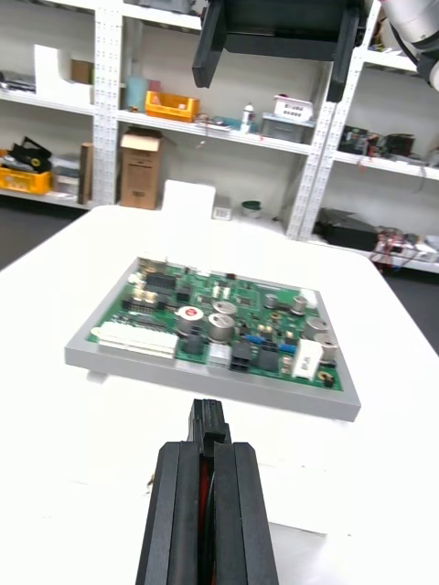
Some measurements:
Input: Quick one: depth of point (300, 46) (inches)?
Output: approx. 11.1 in
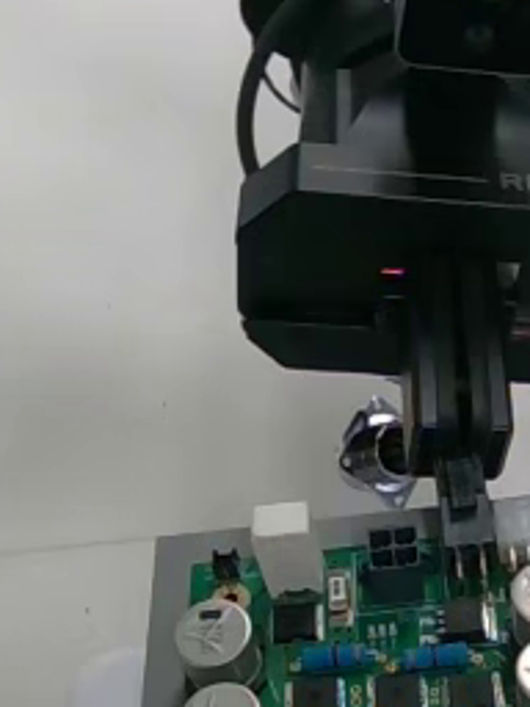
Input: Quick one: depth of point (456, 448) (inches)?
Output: approx. 10.5 in
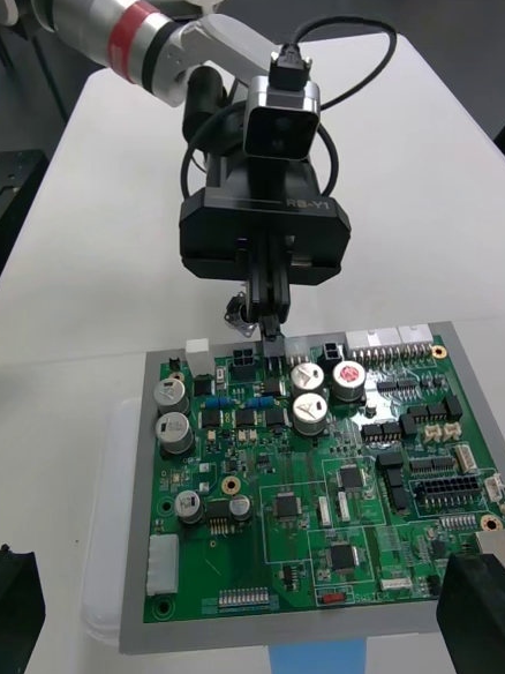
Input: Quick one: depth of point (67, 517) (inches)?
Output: approx. 14.7 in
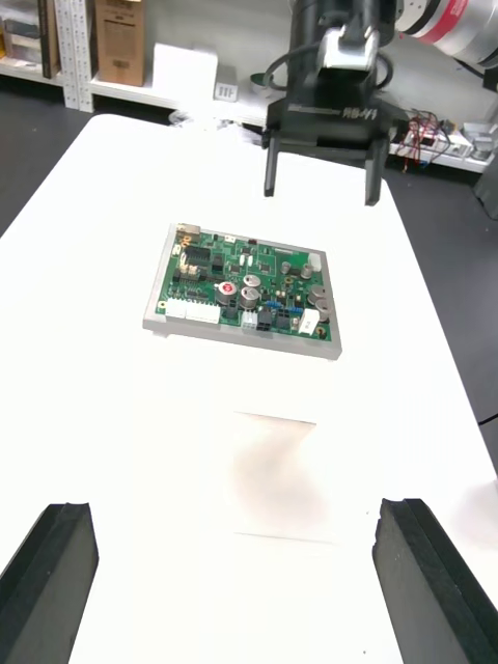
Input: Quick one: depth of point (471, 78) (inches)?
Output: approx. 105.6 in
